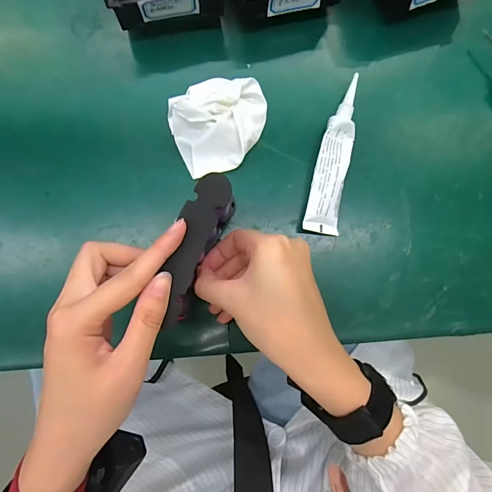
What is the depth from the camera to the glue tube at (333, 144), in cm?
34.1
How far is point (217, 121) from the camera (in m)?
0.32
